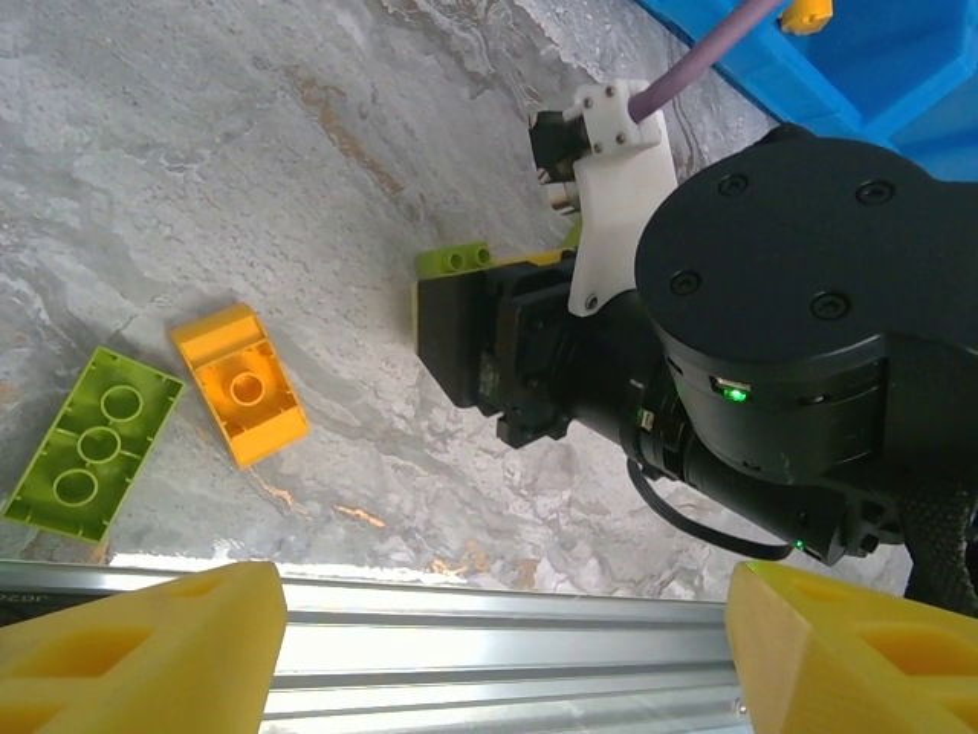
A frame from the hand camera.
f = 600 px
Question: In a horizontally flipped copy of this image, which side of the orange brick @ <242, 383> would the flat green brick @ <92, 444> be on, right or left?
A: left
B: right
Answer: B

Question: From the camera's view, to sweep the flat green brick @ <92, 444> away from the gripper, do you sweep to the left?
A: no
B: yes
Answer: B

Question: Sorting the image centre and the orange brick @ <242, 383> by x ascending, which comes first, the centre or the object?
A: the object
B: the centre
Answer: A

